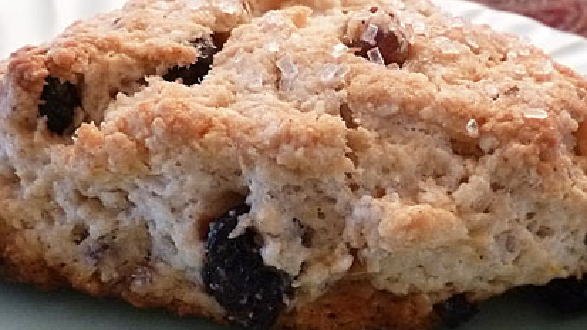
**Question:** Give me the range from the camera to the scone near column 293, row 161. Report lengths in centimeters.
**Answer:** 17.9 cm

**Question:** Can you tell how far the dried blueberry near column 242, row 273 is from the camera in centimeters?
**Answer:** 18.4 cm

**Question:** What depth would a depth sensor at the camera report for the spot at pixel column 559, row 319 in centimeters?
**Answer:** 19.5 cm

**Question:** Quick one: depth of the spot at pixel column 375, row 177 in centimeters?
**Answer:** 18.4 cm

**Question:** Camera-to-spot at pixel column 303, row 246 range in centimeters?
**Answer:** 18.4 cm

**Question:** Using depth, how far is the scone near column 293, row 161 from the dried blueberry near column 242, row 273 in centimeters?
**Answer:** 1.6 cm

**Question:** Between the spot at pixel column 303, row 246 and the spot at pixel column 249, row 64, how far is it in centimeters?
**Answer:** 2.8 cm

